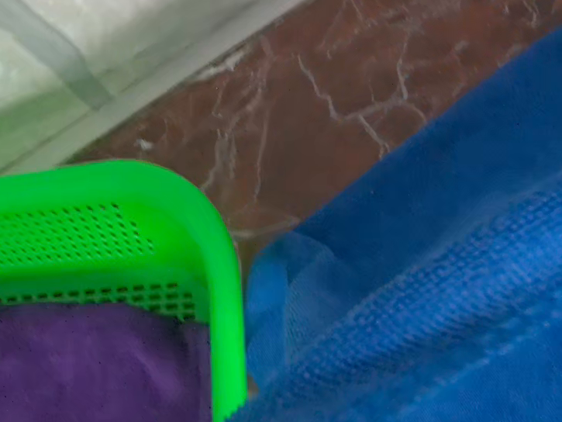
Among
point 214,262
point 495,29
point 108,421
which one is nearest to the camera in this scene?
point 214,262

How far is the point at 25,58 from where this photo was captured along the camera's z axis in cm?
32.6

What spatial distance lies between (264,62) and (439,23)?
0.119m

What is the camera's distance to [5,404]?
11.82 inches

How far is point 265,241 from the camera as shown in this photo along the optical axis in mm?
341

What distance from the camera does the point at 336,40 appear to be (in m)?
0.363

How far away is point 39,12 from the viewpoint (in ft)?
1.000

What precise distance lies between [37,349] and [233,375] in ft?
0.472

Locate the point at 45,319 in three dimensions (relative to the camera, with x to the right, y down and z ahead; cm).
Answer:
(-14.3, 6.1, 30.5)

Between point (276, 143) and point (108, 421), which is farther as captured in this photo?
point (276, 143)

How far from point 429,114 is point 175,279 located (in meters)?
0.190

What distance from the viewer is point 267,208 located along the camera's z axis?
345 millimetres

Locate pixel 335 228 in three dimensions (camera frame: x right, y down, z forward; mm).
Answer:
(32, 9, 332)

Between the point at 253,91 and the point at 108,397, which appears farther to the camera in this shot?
the point at 253,91

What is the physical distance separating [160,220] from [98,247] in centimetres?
6.8

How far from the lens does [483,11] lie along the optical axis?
0.351 m

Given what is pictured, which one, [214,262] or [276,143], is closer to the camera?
[214,262]

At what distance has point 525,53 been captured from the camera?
338 millimetres

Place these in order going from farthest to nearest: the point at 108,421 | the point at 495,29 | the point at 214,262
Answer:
the point at 495,29 → the point at 108,421 → the point at 214,262

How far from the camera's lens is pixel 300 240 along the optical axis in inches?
13.10

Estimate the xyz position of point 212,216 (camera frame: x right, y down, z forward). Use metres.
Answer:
(-0.034, 0.002, 0.249)

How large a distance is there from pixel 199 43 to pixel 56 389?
0.239 m

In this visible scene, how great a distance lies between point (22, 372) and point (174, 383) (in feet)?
0.310
